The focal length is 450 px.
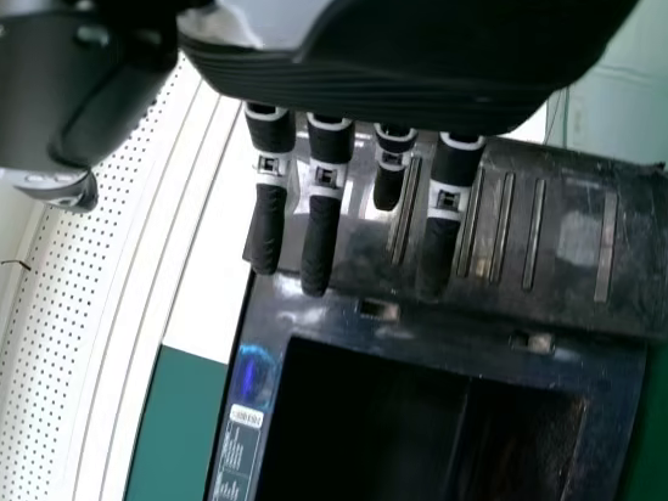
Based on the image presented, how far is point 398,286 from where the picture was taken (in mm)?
236

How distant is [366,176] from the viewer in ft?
0.812

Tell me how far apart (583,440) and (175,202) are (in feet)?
2.454

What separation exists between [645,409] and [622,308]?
0.266ft

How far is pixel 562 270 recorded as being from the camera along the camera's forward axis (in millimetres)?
216

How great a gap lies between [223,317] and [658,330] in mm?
649

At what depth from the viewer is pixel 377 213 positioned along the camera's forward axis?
243 millimetres

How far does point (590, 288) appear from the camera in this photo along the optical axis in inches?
8.30

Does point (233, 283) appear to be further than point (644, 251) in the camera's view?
Yes

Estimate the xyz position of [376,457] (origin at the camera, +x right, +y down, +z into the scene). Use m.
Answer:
(0.052, 0.267, 0.537)

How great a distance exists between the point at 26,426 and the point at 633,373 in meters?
1.026

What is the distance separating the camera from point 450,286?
23.1 cm

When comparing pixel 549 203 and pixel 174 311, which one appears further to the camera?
pixel 174 311

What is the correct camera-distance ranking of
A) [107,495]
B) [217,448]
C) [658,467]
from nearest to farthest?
[658,467] < [217,448] < [107,495]

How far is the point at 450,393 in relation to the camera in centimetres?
53.3

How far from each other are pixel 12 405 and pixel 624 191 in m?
1.088

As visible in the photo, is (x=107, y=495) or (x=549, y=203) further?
(x=107, y=495)

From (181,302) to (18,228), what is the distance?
0.447m

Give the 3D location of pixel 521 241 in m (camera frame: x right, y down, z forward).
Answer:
(0.099, -0.004, 0.224)

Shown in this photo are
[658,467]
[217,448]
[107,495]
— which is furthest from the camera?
[107,495]

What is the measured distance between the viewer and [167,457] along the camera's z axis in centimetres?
69.8

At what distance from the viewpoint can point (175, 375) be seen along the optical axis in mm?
725

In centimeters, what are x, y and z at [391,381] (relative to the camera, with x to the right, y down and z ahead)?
(7.1, 16.6, 54.8)
